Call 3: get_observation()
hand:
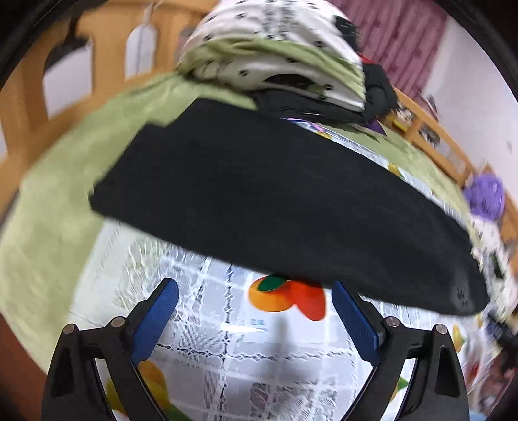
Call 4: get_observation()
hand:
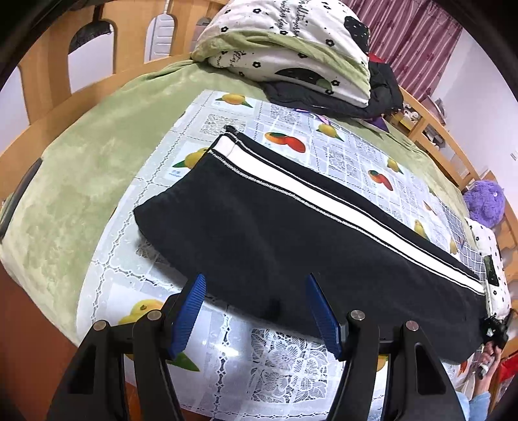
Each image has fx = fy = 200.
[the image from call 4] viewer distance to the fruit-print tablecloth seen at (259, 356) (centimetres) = 15.1
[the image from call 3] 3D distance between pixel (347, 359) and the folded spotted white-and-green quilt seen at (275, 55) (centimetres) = 64.6
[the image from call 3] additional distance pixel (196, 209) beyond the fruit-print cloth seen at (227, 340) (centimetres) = 6.0
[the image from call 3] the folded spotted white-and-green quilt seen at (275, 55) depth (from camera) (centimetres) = 39.6
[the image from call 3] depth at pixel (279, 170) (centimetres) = 26.1
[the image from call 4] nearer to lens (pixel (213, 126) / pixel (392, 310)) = pixel (392, 310)
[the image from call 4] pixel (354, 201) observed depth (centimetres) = 28.7
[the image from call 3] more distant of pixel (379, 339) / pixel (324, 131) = pixel (324, 131)
